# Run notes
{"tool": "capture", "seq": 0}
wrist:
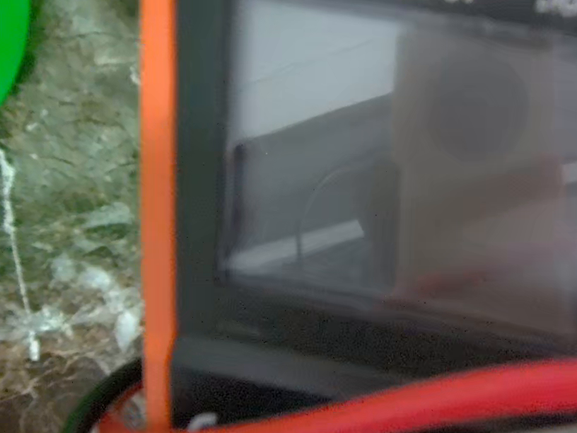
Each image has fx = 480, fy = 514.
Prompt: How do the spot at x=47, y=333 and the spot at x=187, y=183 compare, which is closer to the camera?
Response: The spot at x=187, y=183

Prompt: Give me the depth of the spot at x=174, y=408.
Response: 6.9cm

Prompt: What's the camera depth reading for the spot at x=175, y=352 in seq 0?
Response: 6.8cm

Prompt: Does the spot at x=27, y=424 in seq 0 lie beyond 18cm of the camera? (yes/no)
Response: No

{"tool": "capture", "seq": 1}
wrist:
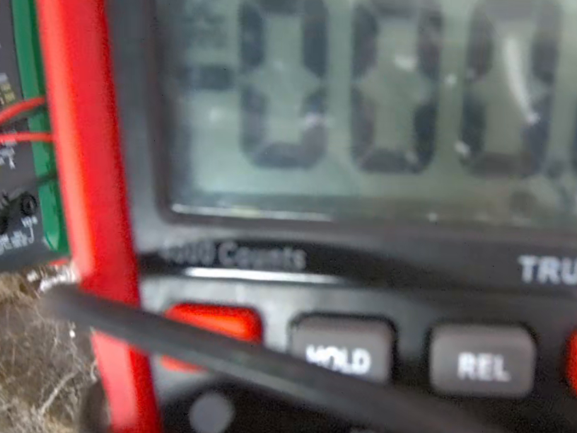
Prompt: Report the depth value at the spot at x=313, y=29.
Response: 5.3cm

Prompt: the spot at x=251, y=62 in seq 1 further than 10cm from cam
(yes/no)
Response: No

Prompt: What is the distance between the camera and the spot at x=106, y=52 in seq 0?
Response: 11.7cm

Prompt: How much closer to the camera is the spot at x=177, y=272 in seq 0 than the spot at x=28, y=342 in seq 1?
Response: 25.4cm

